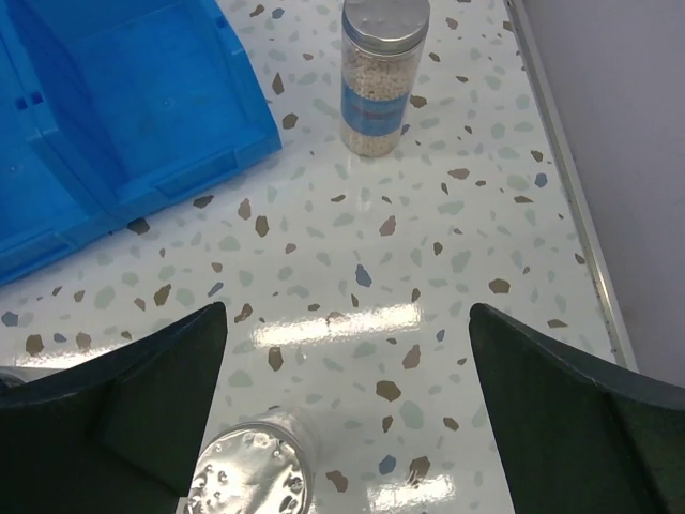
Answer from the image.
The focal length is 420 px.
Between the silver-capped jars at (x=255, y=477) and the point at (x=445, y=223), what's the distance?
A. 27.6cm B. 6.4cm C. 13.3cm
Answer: A
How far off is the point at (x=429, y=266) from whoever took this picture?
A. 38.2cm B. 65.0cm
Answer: A
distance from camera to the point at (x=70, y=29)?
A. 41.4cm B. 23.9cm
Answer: A
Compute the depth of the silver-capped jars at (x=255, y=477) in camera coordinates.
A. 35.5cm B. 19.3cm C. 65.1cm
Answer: B
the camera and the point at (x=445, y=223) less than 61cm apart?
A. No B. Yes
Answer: B
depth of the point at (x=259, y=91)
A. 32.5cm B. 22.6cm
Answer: A
